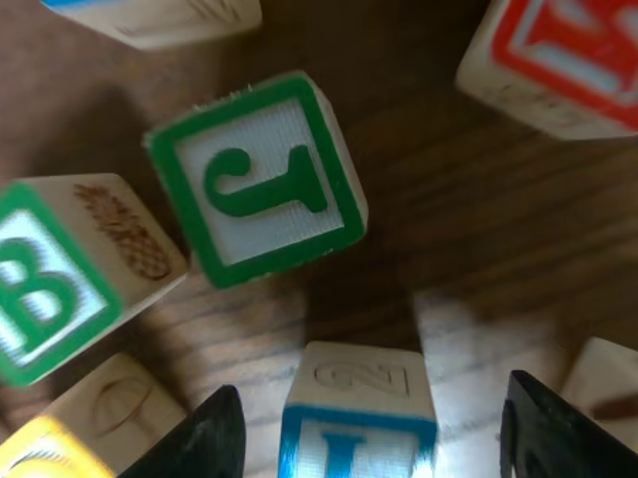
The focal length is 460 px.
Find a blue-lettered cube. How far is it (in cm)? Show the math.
Location: (359, 416)
Endpoints: (282, 424), (436, 437)
Size in pixels = sqrt((436 - 282)**2 + (437 - 424)**2) = 155 px
Real size ~ 2.9 cm
Depth = focal length * real size / size in pixels = 460 * 2.9 / 155 = 8.6 cm
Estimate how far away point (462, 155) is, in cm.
10.6
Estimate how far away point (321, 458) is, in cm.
8.8
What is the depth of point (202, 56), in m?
0.103
